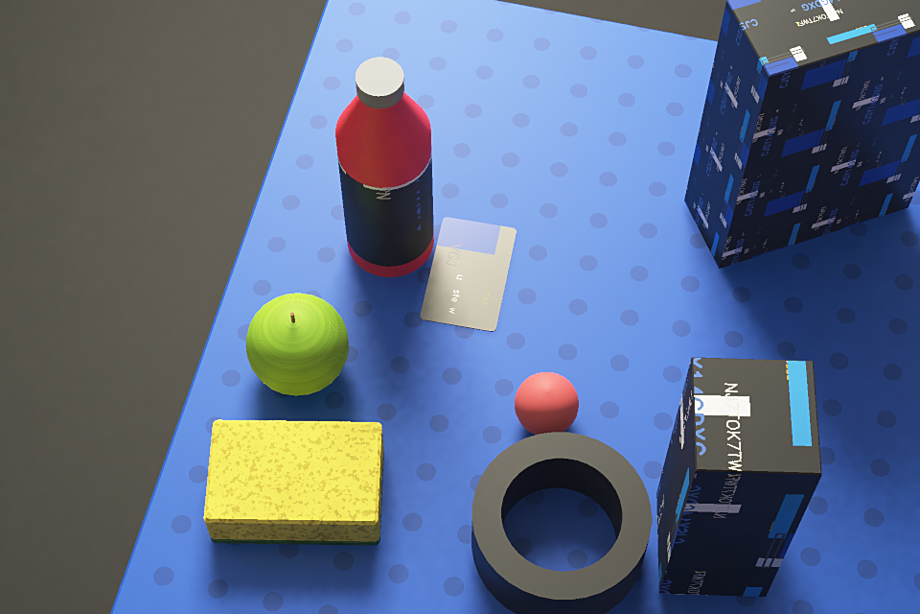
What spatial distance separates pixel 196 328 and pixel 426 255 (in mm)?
734

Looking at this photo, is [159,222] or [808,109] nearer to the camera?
[808,109]

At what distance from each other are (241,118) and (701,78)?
2.826ft

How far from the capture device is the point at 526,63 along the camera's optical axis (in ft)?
4.24

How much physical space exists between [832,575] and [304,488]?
34.4 cm

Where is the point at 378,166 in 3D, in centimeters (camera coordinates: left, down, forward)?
(5.2, -9.0, 108.3)

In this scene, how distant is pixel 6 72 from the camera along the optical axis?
6.747ft

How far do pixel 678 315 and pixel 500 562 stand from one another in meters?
0.24

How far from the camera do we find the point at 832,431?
1.14m

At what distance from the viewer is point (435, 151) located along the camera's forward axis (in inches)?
49.38

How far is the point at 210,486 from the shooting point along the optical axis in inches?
42.59

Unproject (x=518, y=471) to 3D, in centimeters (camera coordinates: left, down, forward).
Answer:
(-3.7, 10.4, 107.6)

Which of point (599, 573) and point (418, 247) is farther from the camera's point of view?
point (418, 247)

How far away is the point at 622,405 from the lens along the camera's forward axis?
1.15 m

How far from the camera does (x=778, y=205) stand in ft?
3.79

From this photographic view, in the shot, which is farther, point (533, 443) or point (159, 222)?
point (159, 222)

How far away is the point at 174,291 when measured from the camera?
6.258ft

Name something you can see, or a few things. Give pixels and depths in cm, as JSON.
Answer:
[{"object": "ball", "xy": [546, 403], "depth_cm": 110.8}]
